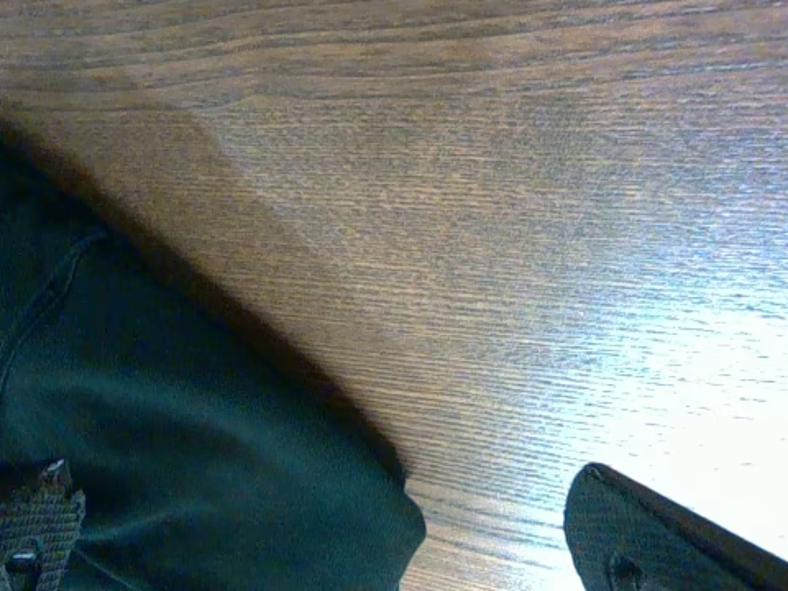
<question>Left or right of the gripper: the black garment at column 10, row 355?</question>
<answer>left</answer>
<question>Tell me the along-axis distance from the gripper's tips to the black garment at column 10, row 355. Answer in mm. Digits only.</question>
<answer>76</answer>
